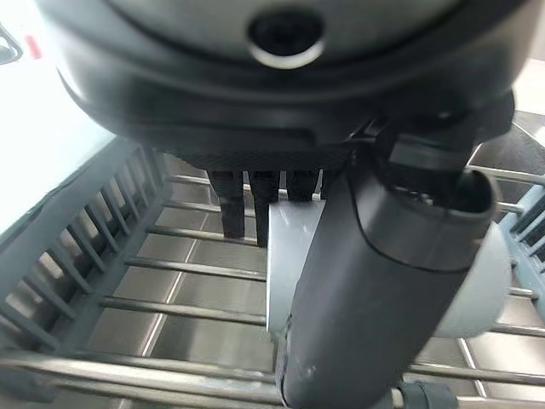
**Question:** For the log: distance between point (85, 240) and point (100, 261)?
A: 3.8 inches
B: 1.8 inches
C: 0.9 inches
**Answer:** C

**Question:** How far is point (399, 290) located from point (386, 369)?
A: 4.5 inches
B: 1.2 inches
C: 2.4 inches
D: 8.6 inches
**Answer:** B

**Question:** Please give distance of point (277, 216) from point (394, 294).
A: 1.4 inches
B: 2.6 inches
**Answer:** B

